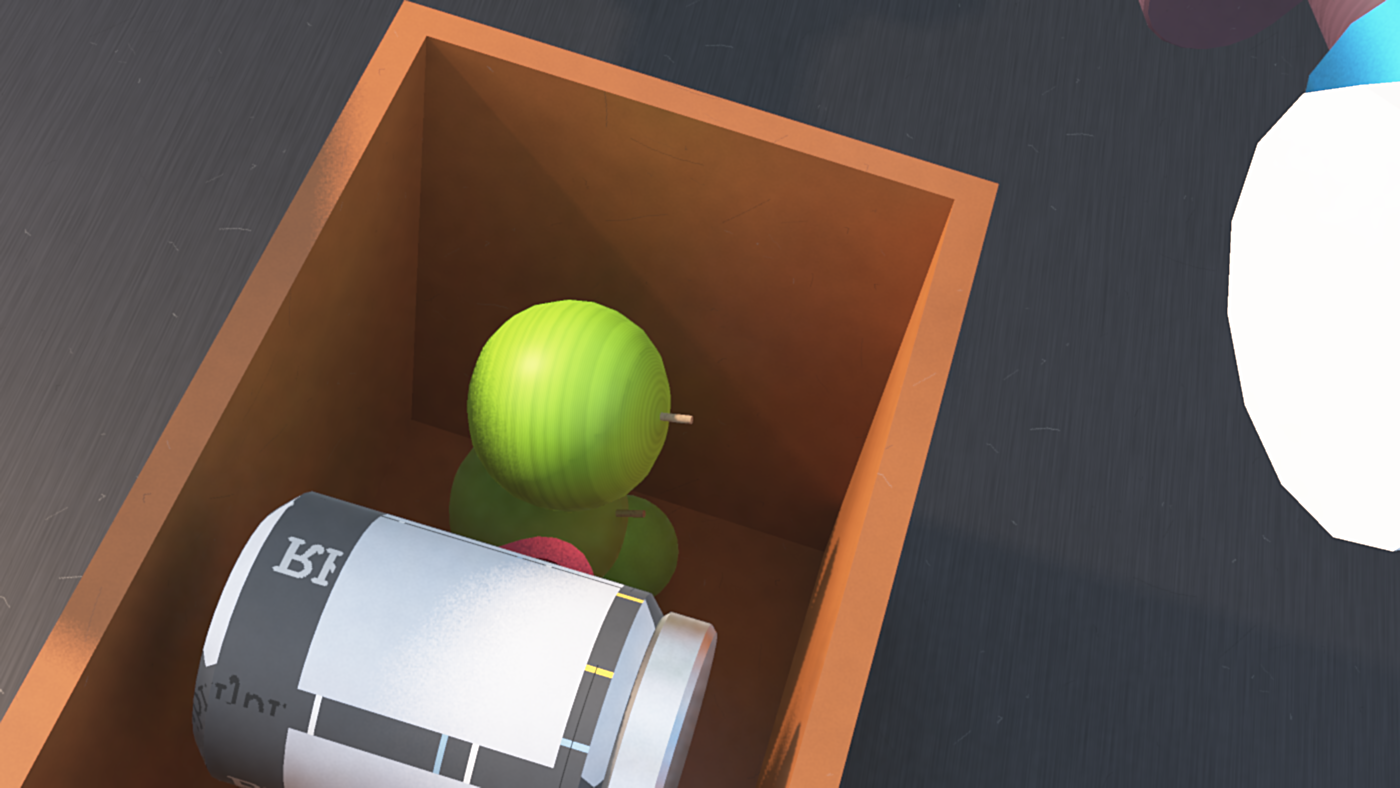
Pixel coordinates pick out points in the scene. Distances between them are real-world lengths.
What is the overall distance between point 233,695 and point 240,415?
0.093 m

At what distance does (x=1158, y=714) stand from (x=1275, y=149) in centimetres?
36.9

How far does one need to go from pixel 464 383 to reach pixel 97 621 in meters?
0.291

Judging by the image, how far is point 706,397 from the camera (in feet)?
2.450

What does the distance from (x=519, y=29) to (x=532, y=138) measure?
307mm

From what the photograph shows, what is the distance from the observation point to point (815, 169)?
63.7 cm

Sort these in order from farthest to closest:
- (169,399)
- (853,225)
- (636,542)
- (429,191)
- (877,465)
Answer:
(169,399) → (636,542) → (429,191) → (853,225) → (877,465)

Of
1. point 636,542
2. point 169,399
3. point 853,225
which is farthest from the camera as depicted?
point 169,399

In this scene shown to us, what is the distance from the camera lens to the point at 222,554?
59.2 cm

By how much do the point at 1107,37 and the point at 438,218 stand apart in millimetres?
439

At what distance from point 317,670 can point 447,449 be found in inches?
12.20

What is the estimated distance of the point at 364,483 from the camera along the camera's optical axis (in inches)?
30.01

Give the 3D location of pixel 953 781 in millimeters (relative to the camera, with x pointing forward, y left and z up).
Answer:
(757, -96, -147)

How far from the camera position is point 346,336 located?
660 millimetres

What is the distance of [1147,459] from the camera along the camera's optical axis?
85.8cm

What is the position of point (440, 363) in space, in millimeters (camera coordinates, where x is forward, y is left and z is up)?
(778, 101, 12)

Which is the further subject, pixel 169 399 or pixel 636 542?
pixel 169 399

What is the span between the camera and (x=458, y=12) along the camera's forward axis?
955 millimetres

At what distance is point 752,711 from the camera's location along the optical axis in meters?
0.759

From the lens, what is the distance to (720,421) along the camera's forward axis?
756 mm

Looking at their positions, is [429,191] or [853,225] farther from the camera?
[429,191]

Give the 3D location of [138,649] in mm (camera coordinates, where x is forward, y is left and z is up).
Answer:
(538, 151, -69)
